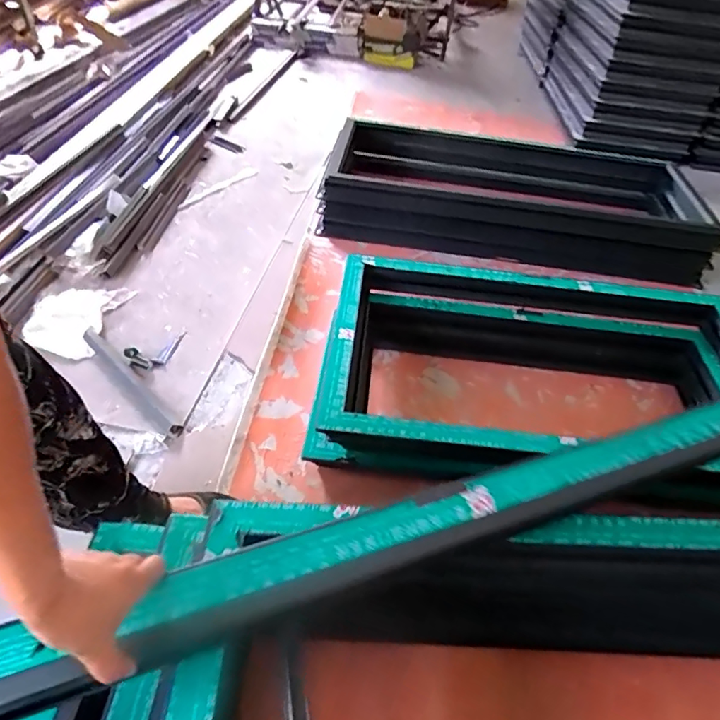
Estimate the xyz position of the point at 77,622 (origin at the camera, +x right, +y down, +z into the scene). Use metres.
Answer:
(-0.220, 0.205, 0.390)

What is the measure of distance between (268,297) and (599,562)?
109.7 cm

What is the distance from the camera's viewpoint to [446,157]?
79.57 inches

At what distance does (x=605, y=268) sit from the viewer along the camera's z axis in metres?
1.657

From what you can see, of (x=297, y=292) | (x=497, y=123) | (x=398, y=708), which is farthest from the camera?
(x=497, y=123)

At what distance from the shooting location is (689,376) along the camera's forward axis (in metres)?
1.233

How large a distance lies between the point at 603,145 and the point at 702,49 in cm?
49.7

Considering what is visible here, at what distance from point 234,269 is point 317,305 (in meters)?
0.343

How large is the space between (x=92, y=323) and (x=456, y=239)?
3.596ft

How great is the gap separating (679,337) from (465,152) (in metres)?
1.133

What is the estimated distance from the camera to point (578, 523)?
642mm

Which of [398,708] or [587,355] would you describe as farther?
[587,355]

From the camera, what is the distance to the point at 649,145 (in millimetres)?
2382

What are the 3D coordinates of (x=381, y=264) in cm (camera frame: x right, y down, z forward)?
(5.5, -23.9, 130.1)

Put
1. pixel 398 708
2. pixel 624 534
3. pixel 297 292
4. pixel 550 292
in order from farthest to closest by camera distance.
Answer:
pixel 297 292 > pixel 550 292 > pixel 398 708 > pixel 624 534

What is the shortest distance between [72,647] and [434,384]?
3.177ft

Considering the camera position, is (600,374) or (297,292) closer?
(600,374)

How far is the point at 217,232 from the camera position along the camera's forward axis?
5.730 feet

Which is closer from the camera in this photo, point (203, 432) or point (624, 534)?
point (624, 534)

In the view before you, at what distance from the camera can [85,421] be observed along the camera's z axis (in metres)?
0.719

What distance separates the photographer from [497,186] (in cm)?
202.9

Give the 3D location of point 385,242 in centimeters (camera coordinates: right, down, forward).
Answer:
(8.5, -38.3, 169.8)

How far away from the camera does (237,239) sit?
1.711 meters
